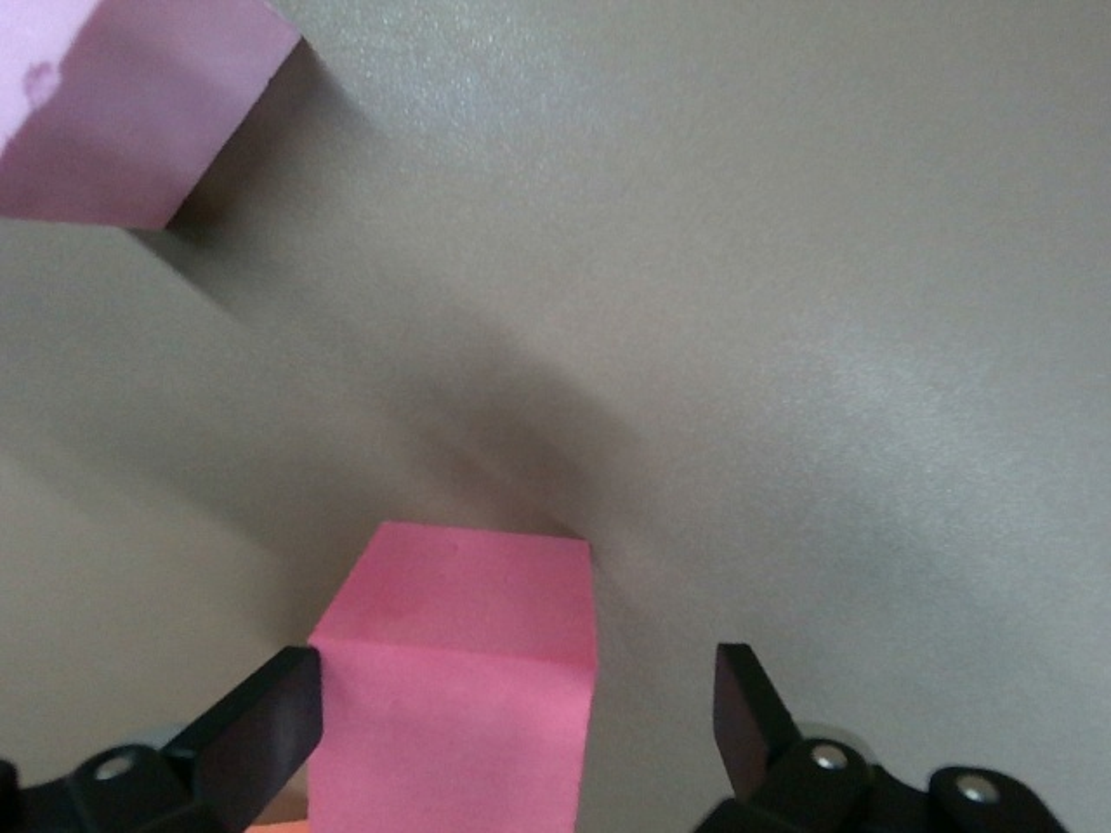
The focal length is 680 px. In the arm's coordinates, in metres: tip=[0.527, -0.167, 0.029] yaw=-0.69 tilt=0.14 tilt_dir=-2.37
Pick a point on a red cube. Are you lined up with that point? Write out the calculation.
Red cube: at (462, 677)
Spot straight below the gripper: (518, 678)
Offset right in the image ≈ -0.008 m
Offset up in the image ≈ 0.016 m
Image right, in the arm's axes = (cos(yaw), sin(yaw)) = (cos(-0.69), sin(-0.69)) = (0.771, -0.637)
Image up, in the arm's axes = (-sin(yaw), cos(yaw)) = (0.637, 0.771)
Move = offset right × image right + offset up × image up = -0.008 × (0.771, -0.637) + 0.016 × (0.637, 0.771) = (0.004, 0.017) m
Target = tip + move = (0.527, -0.167) + (0.004, 0.017) = (0.531, -0.150) m
Distance to move = √(0.004² + 0.017²) = 0.017 m
Lined up (within 0.02 m)? 0.017 < 0.02, so yes
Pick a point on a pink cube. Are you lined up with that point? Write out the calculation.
Pink cube: at (124, 104)
Spot straight below the gripper: (518, 678)
Offset right in the image ≈ -0.074 m
Offset up in the image ≈ 0.130 m
Image right, in the arm's axes = (cos(yaw), sin(yaw)) = (cos(-0.69), sin(-0.69)) = (0.771, -0.637)
Image up, in the arm's axes = (-sin(yaw), cos(yaw)) = (0.637, 0.771)
Move = offset right × image right + offset up × image up = -0.074 × (0.771, -0.637) + 0.130 × (0.637, 0.771) = (0.026, 0.147) m
Target = tip + move = (0.527, -0.167) + (0.026, 0.147) = (0.553, -0.020) m
Distance to move = √(0.026² + 0.147²) = 0.149 m
Lined up (within 0.02 m)? 0.149 ≥ 0.02, so no
